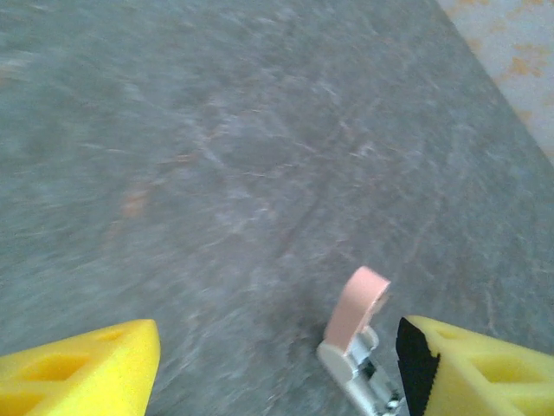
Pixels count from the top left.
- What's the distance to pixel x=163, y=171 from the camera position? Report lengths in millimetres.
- Pixel x=163, y=171 sits about 210 millimetres away.
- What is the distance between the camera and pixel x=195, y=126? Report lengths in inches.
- The depth is 9.2 inches.
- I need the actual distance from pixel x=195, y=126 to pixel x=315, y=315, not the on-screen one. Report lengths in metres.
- Just about 0.150 metres.
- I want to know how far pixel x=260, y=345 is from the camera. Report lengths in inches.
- Roughly 7.8 inches.
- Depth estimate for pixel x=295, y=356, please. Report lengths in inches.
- 8.0 inches from the camera.
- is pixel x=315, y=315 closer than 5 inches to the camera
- No
